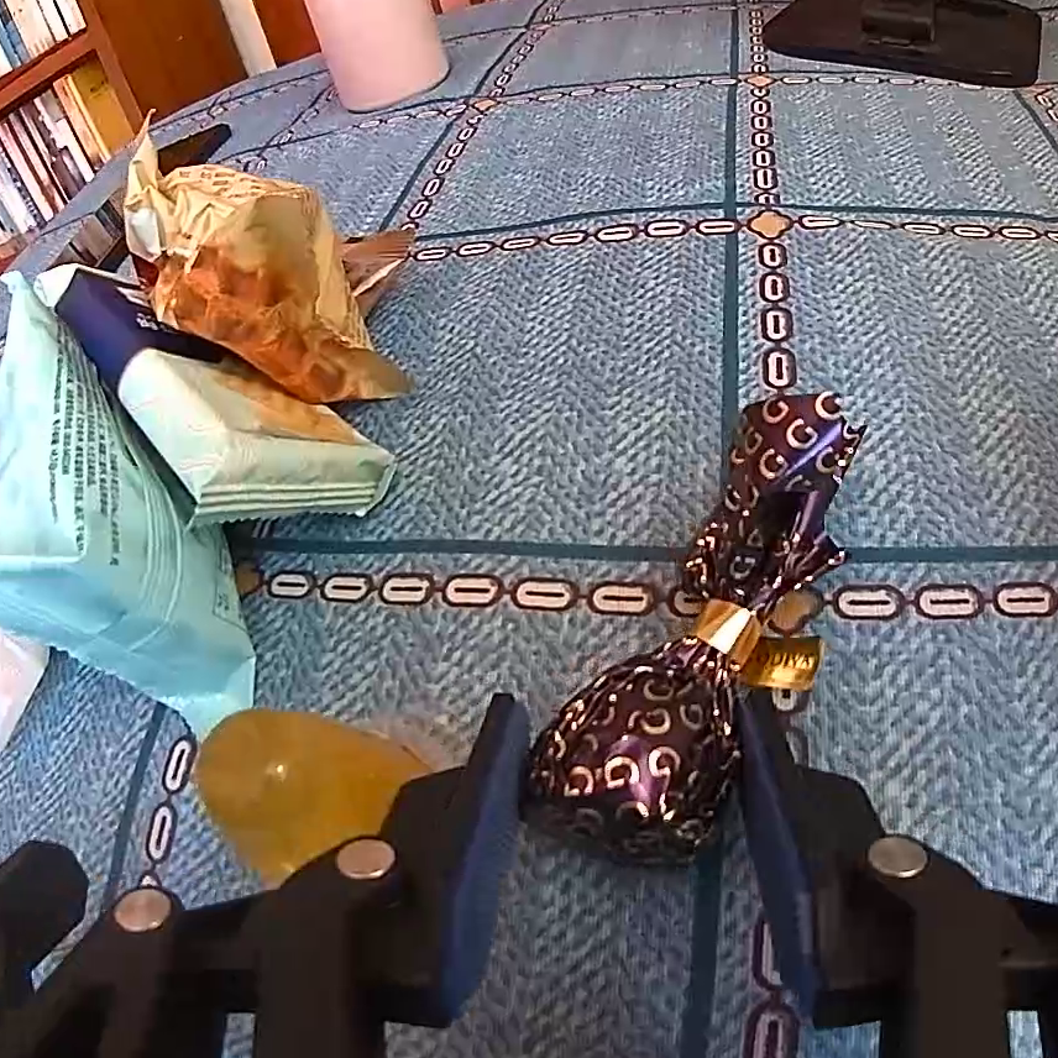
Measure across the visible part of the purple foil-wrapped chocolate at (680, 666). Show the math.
Real size: about 7.8 cm
Opposite edges: (596, 850), (807, 395)
Apparent size = sqrt((807 - 596)^2 + (850 - 395)^2) = 502 px
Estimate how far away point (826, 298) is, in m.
0.19
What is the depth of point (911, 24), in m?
0.28
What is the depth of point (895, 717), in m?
0.12
